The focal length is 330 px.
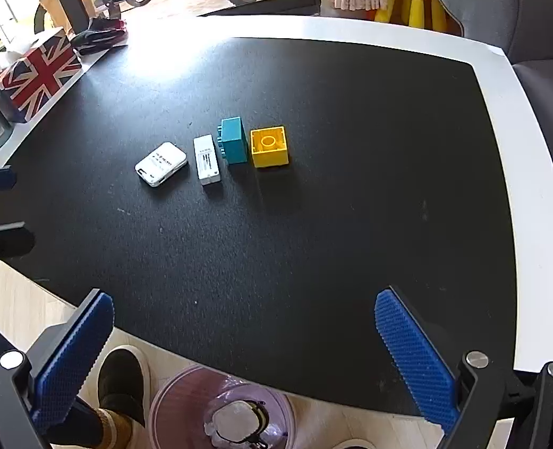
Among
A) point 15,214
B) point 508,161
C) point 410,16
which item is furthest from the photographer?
point 410,16

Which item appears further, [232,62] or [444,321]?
[232,62]

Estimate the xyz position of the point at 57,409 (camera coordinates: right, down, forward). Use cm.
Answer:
(-5.3, 4.9, 5.9)

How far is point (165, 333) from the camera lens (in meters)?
0.226

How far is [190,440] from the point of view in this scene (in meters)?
0.484

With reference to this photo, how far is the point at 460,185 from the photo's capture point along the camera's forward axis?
0.889 feet

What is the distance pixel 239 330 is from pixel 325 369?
0.219 feet

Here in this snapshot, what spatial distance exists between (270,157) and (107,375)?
593 mm

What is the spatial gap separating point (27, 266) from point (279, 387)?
0.901 feet

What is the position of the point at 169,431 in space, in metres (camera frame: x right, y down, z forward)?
(-0.159, 0.334, 0.425)

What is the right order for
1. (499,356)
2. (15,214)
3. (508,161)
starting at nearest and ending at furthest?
(499,356) → (508,161) → (15,214)

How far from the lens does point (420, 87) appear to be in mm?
351

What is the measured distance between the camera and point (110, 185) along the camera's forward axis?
312 mm

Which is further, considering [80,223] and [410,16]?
[410,16]

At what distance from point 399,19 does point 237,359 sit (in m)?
1.561

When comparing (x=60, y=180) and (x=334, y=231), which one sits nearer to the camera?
(x=334, y=231)

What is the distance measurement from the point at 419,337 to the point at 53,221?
1.153 feet

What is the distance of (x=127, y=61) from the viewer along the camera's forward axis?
46.8 centimetres

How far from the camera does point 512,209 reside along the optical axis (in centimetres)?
25.0

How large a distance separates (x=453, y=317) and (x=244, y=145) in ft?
0.759

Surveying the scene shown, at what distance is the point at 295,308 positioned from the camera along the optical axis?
230 millimetres

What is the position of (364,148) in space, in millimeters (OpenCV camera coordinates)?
(86, -72, 305)

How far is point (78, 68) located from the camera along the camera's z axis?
1.587ft
